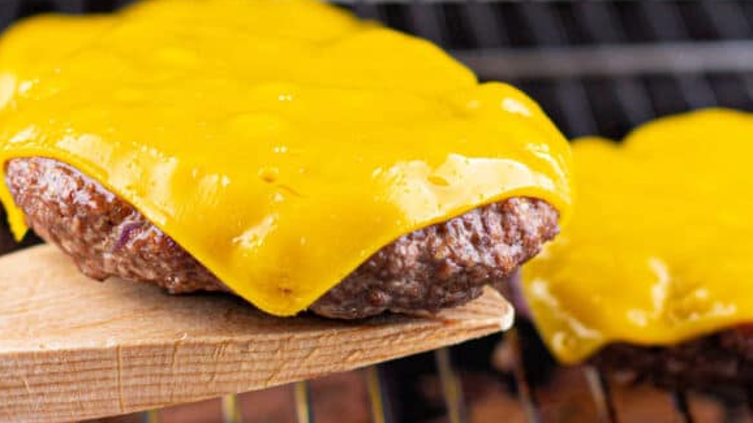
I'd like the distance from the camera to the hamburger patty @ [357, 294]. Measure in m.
About 0.377 m
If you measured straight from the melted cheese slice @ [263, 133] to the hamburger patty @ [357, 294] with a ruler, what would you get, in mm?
About 34 mm
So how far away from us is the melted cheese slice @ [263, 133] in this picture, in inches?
About 14.7 in
